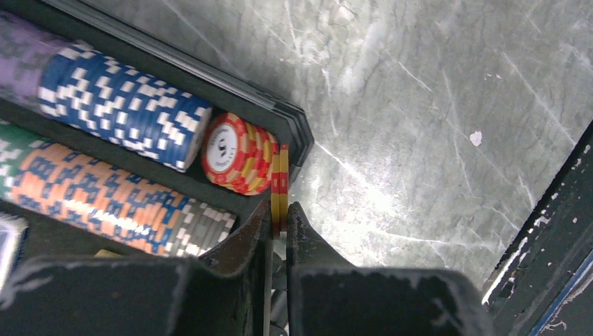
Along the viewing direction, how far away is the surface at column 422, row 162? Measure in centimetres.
21.9
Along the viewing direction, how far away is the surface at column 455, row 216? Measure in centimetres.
23.3
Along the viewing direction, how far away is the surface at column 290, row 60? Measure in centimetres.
19.6
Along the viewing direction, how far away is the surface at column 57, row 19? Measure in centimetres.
13.9
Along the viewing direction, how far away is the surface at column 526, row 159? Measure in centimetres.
22.1
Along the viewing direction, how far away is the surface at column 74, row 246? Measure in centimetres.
17.3
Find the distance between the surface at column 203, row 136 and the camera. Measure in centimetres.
16.5
